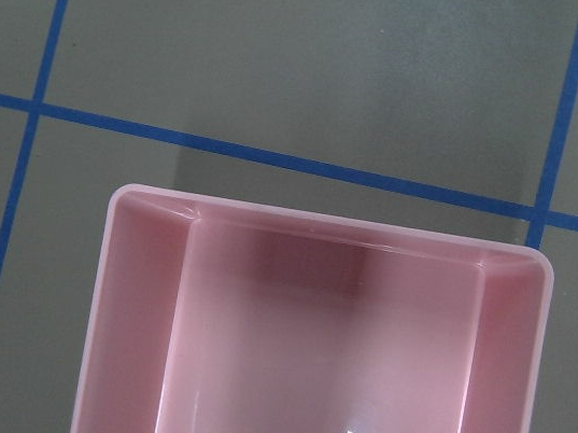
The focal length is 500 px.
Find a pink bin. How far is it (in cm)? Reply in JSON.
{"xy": [279, 353], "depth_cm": 37.5}
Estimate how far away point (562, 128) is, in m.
0.352
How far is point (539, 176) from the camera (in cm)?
35.3
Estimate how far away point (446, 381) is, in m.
0.357
